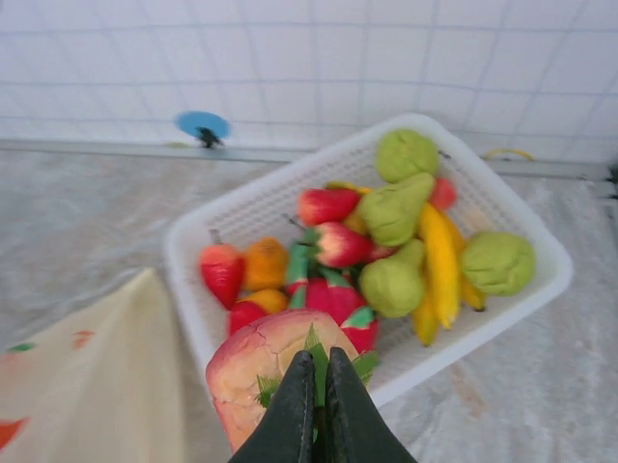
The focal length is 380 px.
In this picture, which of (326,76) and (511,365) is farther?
(326,76)

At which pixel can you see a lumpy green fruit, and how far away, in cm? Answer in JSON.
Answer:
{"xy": [496, 263], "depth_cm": 35.7}

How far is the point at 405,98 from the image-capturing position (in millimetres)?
503

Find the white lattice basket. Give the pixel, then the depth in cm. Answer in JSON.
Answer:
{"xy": [183, 281], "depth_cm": 38.1}

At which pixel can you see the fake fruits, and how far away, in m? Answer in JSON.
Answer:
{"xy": [334, 246], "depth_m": 0.394}

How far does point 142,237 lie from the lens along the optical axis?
53.8cm

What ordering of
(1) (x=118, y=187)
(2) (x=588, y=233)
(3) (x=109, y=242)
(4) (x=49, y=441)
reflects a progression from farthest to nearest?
(1) (x=118, y=187), (3) (x=109, y=242), (2) (x=588, y=233), (4) (x=49, y=441)

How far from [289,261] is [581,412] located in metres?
0.339

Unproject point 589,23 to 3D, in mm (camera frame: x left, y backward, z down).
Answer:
(-287, -388, -216)

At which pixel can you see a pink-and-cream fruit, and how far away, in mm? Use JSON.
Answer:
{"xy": [256, 371], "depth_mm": 102}

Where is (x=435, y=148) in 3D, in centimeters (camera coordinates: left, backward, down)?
(-13.9, -43.0, -9.6)

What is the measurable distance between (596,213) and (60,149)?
84.4cm

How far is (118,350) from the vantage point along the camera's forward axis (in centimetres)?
36.2

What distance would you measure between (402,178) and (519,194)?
0.684 feet

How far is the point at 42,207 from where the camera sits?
586 millimetres

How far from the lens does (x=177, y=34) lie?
0.467m

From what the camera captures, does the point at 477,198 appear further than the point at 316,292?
Yes

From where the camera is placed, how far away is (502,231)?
0.394 metres

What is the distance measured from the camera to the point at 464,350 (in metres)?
0.321

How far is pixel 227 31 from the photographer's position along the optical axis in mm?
455

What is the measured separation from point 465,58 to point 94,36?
470mm
